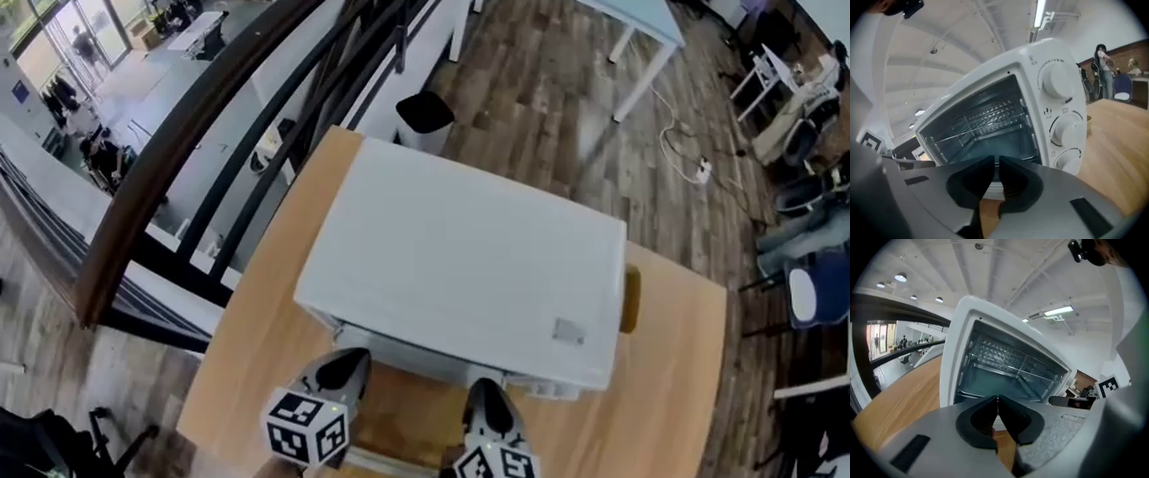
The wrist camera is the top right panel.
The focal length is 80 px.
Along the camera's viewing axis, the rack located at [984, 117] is 0.376 m out.
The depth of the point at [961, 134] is 0.357 m.
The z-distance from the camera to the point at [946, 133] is 0.282 m.
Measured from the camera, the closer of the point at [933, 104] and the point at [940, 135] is the point at [933, 104].
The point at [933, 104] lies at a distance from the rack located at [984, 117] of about 0.268 m.
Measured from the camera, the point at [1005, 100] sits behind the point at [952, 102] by 0.216 m.
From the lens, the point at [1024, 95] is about 0.087 m away.
